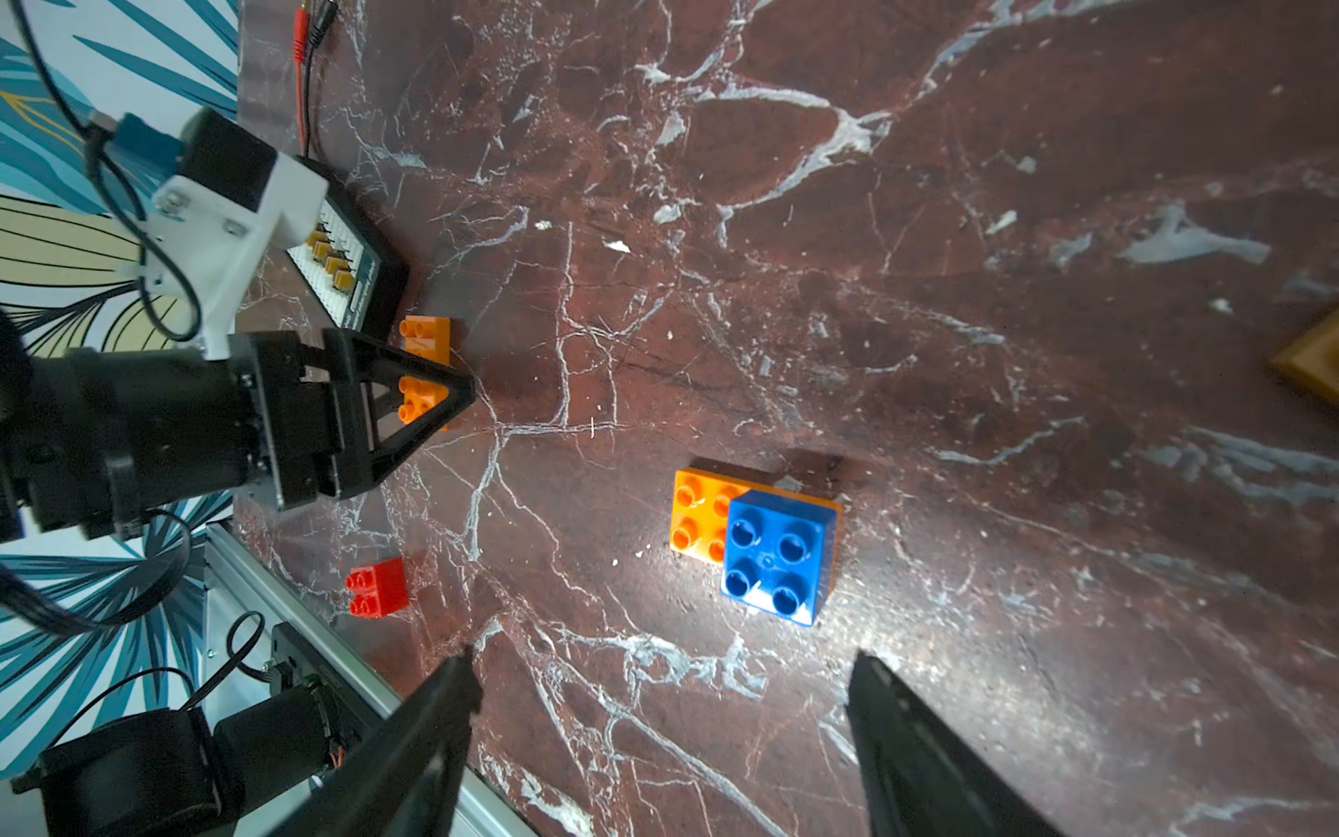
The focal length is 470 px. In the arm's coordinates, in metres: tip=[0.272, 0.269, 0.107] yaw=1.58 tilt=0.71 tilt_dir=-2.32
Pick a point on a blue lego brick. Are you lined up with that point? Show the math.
Blue lego brick: at (778, 530)
Where the gripper would land if lowered vertically: (769, 580)
Error right in the image ≈ 0.002 m
Error up in the image ≈ 0.015 m
Image right, in the arm's axes = (cos(yaw), sin(yaw)) = (cos(1.58), sin(1.58)) = (-0.009, 1.000)
Image up, in the arm's axes = (-sin(yaw), cos(yaw)) = (-1.000, -0.009)
Move = error right × image right + error up × image up = 0.002 × (-0.009, 1.000) + 0.015 × (-1.000, -0.009) = (-0.015, 0.002) m
Goal = tip + move = (0.272, 0.269) + (-0.015, 0.002) = (0.257, 0.271) m
Length of the move = √((-0.015)² + 0.002²) = 0.015 m
Lined up (within 0.02 m)? 0.015 < 0.02, so yes
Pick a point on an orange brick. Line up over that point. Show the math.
Orange brick: at (704, 492)
Where the gripper would land if lowered vertically: (769, 580)
Error right in the image ≈ -0.034 m
Error up in the image ≈ 0.020 m
Image right, in the arm's axes = (cos(yaw), sin(yaw)) = (cos(1.58), sin(1.58)) = (-0.009, 1.000)
Image up, in the arm's axes = (-sin(yaw), cos(yaw)) = (-1.000, -0.009)
Move = error right × image right + error up × image up = -0.034 × (-0.009, 1.000) + 0.020 × (-1.000, -0.009) = (-0.020, -0.034) m
Goal = tip + move = (0.272, 0.269) + (-0.020, -0.034) = (0.252, 0.235) m
Length of the move = √((-0.020)² + (-0.034)²) = 0.039 m
Lined up before moving (within 0.02 m)? 0.039 ≥ 0.02, so no
